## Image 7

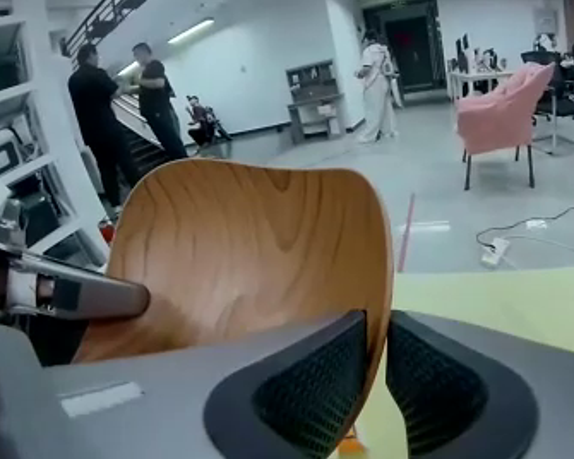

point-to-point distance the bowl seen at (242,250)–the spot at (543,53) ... 10.2 feet.
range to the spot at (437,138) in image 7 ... 8.6 feet.
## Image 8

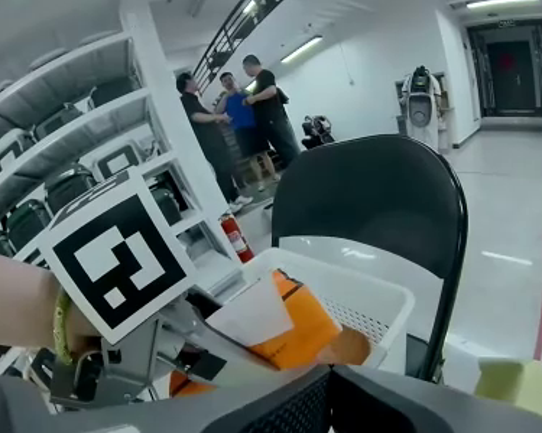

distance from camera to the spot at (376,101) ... 12.1 feet.
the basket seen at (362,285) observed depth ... 0.9 feet.
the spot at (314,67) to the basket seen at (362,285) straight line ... 18.1 feet.
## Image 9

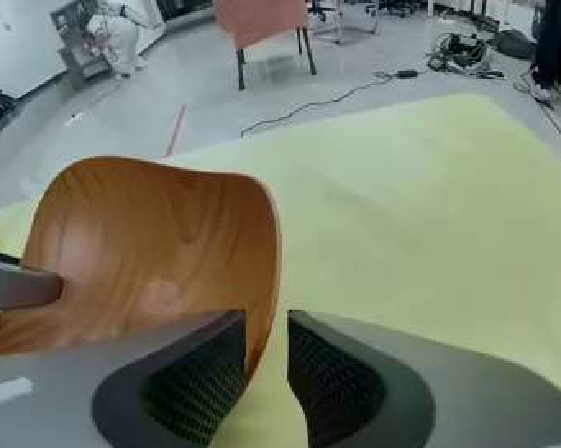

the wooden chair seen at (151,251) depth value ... 0.6 feet.
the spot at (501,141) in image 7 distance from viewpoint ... 4.0 feet.
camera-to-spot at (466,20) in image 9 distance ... 6.5 feet.
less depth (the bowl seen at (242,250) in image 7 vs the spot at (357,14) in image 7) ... The bowl seen at (242,250) in image 7.
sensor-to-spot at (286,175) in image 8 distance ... 1.7 feet.
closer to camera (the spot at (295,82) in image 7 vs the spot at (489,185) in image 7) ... The spot at (489,185) in image 7.
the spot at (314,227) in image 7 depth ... 0.5 feet.
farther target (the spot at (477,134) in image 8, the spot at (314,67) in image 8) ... The spot at (314,67) in image 8.
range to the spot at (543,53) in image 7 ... 4.2 feet.
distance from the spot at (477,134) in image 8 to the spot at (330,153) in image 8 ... 17.2 feet.
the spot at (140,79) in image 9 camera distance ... 7.1 feet.
